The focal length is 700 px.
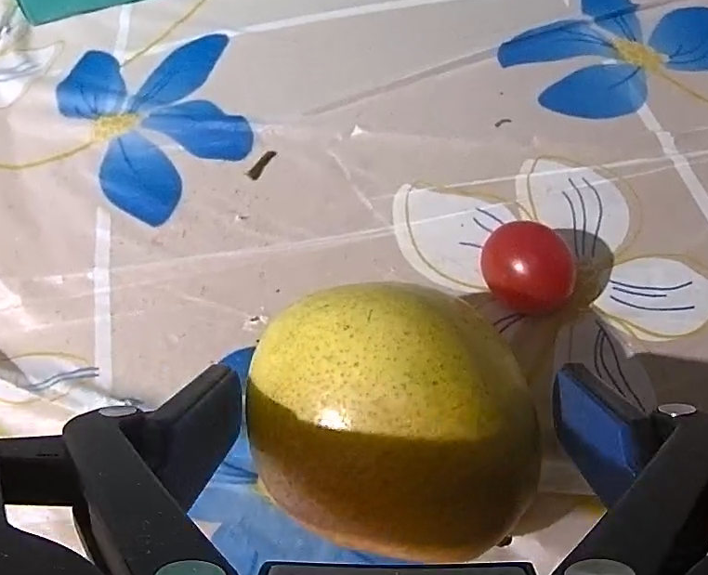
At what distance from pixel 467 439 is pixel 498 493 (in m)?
0.013

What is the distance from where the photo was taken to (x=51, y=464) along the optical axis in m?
0.090

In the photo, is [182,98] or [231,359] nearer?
[231,359]

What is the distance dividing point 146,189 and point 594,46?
18.2 centimetres

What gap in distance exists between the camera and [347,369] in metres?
0.114

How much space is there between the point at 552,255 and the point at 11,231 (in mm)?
188

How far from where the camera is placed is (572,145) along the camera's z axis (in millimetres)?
229

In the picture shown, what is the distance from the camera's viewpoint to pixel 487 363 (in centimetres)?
11.7

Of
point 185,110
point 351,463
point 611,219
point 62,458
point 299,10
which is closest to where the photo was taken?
point 62,458

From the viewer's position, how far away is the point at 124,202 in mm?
235

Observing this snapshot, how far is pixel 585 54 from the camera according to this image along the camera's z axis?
0.254 metres

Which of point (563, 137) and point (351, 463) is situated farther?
point (563, 137)

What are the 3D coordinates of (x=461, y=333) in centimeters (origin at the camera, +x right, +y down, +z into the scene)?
(1.8, 0.8, 11.8)

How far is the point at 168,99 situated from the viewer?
263 mm

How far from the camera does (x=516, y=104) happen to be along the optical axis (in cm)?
24.2

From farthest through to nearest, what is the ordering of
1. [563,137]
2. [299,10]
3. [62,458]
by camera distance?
[299,10]
[563,137]
[62,458]

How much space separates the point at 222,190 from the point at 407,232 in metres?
0.066

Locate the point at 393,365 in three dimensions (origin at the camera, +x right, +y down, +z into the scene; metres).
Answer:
(0.006, 0.013, 0.113)

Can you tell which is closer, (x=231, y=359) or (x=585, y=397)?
(x=585, y=397)

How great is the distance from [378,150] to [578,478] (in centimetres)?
12.9

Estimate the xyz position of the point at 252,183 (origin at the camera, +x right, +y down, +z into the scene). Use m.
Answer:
(-0.035, -0.035, 0.234)

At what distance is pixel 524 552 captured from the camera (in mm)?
161

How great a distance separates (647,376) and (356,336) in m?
0.105
